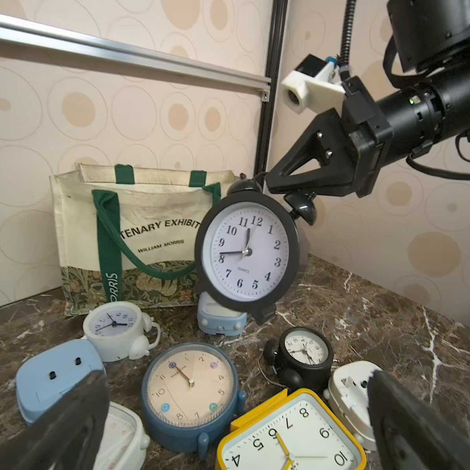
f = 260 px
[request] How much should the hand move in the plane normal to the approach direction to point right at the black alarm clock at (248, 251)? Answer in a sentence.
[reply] It's 0.9 cm to the right and 3.5 cm down in the gripper's frame.
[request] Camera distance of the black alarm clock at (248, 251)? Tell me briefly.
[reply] It's roughly 24.4 cm from the lens.
